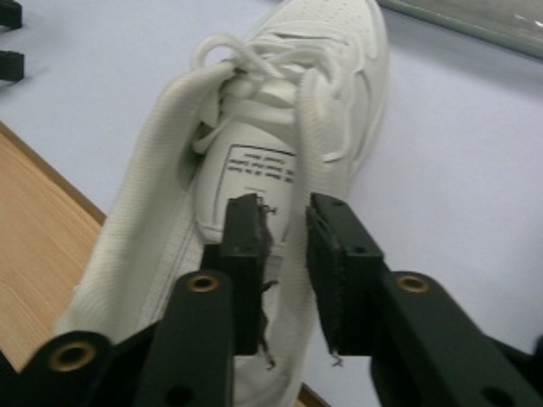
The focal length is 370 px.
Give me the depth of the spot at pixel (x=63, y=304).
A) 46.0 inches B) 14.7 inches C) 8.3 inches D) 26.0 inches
C)
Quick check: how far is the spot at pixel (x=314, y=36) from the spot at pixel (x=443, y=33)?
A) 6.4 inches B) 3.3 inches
A)
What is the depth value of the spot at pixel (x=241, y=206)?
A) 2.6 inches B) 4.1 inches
B)
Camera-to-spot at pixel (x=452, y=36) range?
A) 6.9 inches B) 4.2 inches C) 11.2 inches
C)
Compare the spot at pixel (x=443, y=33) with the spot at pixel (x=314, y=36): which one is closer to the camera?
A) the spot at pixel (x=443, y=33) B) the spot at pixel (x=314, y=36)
B)
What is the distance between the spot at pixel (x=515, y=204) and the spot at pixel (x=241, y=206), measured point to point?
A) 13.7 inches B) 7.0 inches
B)
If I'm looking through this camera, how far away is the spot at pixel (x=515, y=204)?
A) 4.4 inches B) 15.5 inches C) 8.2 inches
C)
